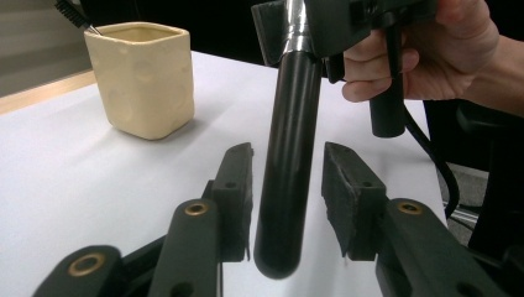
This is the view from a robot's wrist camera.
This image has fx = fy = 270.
camera-to-brush distance = 0.250 m
dist the brush at (77, 17) to the cream square cup at (141, 51) = 0.075 m
the cream square cup size along longest axis = 0.134 m
